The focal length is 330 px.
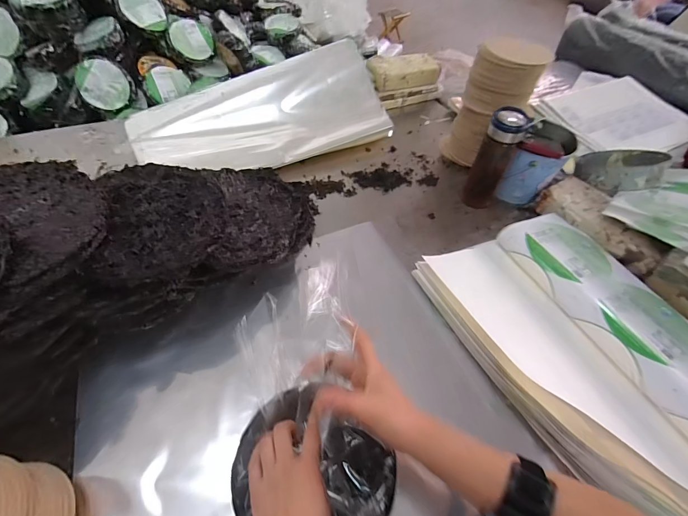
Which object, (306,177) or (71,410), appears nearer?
(71,410)

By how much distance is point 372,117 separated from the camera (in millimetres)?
839

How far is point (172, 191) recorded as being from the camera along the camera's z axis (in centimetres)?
48.4

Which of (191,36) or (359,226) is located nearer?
(359,226)

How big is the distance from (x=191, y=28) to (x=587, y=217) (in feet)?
4.961

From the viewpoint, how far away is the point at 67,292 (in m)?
0.412

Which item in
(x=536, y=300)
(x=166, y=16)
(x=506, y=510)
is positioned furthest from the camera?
(x=166, y=16)

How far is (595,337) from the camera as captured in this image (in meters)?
0.529

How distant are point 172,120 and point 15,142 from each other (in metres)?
0.400

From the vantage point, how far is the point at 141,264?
1.353 ft

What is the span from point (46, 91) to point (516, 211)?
1.599 m

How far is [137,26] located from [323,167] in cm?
100.8

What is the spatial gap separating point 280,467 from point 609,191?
2.677 feet

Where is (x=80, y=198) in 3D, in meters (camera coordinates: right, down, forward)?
(-0.338, -0.077, 0.426)

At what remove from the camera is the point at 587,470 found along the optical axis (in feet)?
1.288

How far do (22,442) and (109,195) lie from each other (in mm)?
322

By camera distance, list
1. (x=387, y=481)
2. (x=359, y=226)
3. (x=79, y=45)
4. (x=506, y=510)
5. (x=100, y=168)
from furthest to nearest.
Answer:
(x=79, y=45) > (x=100, y=168) > (x=359, y=226) > (x=387, y=481) > (x=506, y=510)

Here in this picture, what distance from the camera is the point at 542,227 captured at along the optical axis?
66.0 cm

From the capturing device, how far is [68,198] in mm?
426

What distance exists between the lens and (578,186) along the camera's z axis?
72.0 cm

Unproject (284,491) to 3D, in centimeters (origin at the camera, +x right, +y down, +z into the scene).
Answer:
(-5.9, 23.2, 33.1)

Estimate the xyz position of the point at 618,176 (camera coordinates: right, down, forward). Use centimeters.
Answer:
(57.5, -17.0, 69.4)

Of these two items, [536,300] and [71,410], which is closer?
[71,410]
